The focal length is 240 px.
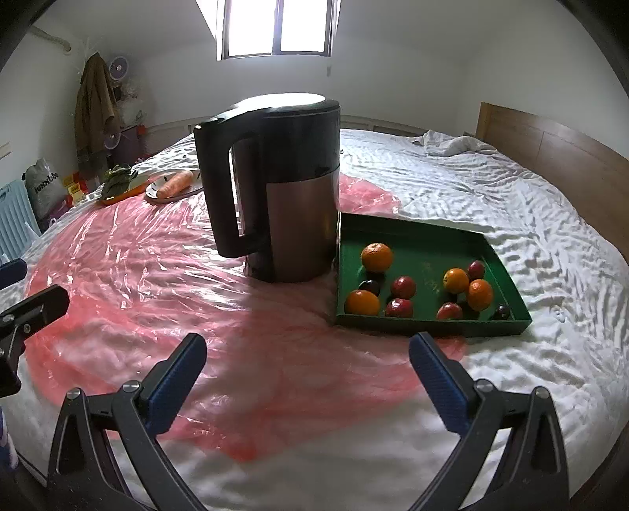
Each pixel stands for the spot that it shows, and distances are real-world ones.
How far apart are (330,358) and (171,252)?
28.3 cm

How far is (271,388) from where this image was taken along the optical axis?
0.183m

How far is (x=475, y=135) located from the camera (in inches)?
53.78

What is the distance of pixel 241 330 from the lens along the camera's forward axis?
238mm

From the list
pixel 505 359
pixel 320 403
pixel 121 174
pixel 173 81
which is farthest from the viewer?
pixel 173 81

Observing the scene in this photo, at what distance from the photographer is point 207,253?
0.347 m

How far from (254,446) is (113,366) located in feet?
0.529

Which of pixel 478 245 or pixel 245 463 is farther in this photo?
pixel 478 245

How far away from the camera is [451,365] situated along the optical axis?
7.7cm

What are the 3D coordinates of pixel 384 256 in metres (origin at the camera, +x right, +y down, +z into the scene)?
(0.104, -0.009, 0.317)

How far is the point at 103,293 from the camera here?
0.840ft

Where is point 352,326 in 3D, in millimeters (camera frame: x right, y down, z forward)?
(49, 68, 253)

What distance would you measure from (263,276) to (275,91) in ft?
6.279

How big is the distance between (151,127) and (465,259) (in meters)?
2.598

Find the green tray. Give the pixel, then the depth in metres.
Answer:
[409, 232], 0.412 metres

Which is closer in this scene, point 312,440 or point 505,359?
point 312,440

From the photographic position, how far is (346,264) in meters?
0.351

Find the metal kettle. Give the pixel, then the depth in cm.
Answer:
(275, 188), 24.2 cm

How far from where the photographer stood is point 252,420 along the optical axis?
0.158 meters
